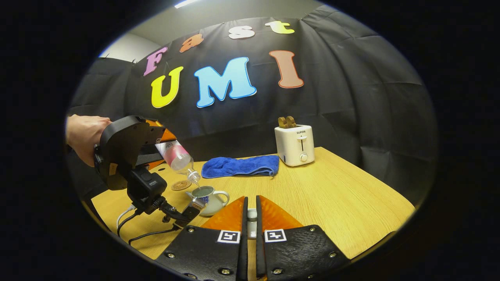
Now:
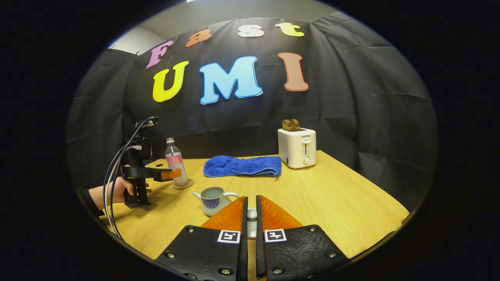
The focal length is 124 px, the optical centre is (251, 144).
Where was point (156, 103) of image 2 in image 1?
[155, 109]
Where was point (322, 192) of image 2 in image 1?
[320, 189]
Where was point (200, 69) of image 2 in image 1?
[195, 73]
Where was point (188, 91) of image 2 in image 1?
[185, 96]
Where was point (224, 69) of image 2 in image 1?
[218, 71]
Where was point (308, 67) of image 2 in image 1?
[301, 63]
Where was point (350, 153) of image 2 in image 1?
[353, 148]
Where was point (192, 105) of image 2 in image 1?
[189, 109]
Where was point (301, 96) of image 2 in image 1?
[297, 92]
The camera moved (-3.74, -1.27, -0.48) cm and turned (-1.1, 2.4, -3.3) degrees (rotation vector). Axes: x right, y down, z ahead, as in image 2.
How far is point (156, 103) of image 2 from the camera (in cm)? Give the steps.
In image 1: (155, 109)
Lens distortion: too large to triangulate
Depth by eye ≈ 63.7 cm
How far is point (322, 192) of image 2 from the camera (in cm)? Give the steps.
In image 1: (320, 189)
Lens distortion: too large to triangulate
Depth by eye ≈ 27.7 cm
